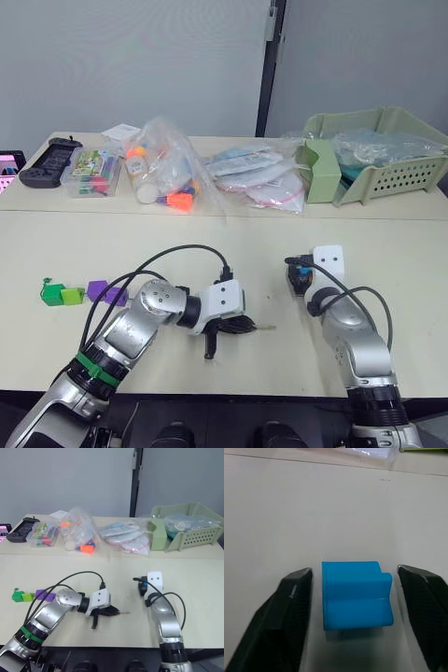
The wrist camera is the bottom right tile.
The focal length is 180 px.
<question>Looking at the blue block at (356, 595), how wide is it? No need to be exact.</question>
<answer>Close to 0.03 m.</answer>
<question>How far back from the lens is the blue block at (356, 595)? No need to be exact.</question>
<answer>Roughly 0.08 m from the viewpoint.</answer>
